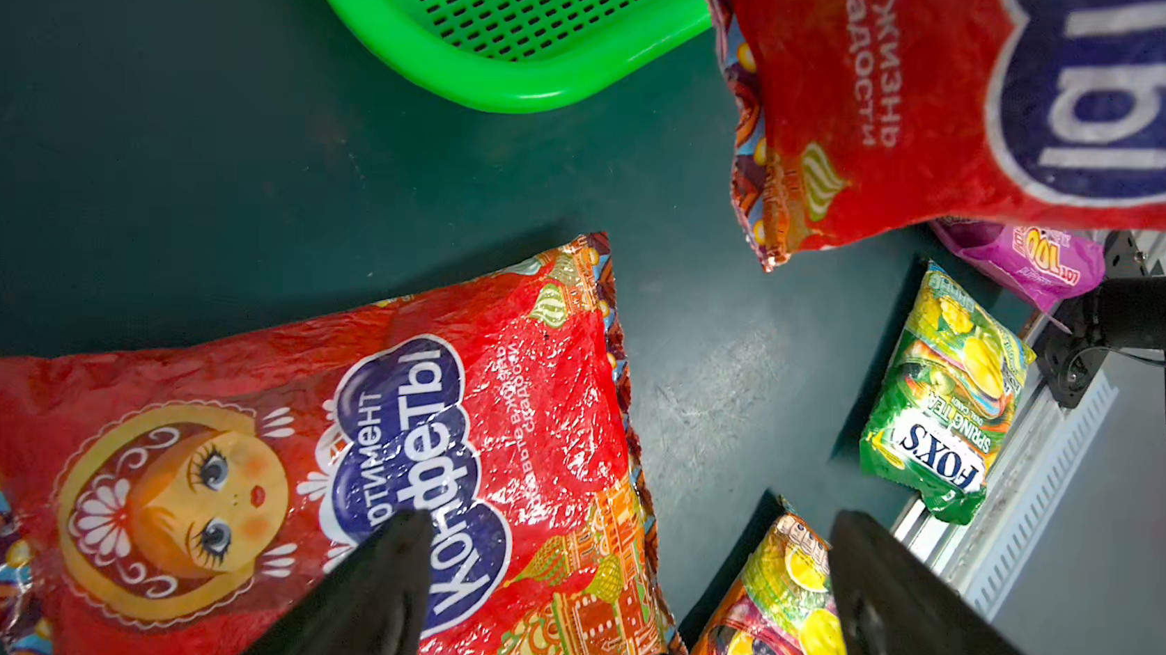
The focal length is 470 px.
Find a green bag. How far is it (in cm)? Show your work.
Location: (943, 411)
Opposite edges: (915, 488), (982, 309)
Size in the image = √((982 - 915)² + (488 - 309)²) = 191 px
Physical size ≈ 13.9 cm
Distance = focal length · physical size / size in the image = 470 · 13.9 / 191 = 34.2 cm
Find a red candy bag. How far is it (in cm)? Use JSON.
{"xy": [196, 474], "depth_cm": 16.5}
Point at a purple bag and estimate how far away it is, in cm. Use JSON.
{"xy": [1045, 265], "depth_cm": 34.2}
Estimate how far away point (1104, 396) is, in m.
0.467
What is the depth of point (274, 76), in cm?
22.3
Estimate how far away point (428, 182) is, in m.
0.246
